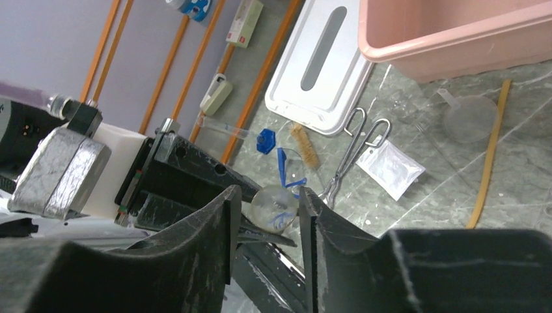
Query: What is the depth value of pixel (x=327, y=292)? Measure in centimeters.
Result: It's 6.6 centimeters away.
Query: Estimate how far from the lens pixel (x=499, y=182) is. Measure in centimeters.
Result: Its depth is about 33.6 centimeters.
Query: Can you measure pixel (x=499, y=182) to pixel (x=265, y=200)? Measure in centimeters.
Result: roughly 30.2 centimeters
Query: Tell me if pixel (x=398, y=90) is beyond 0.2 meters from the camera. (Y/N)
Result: Y
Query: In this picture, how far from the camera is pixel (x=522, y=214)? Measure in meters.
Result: Maybe 0.318 meters.
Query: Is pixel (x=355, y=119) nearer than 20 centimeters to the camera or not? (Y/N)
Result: N
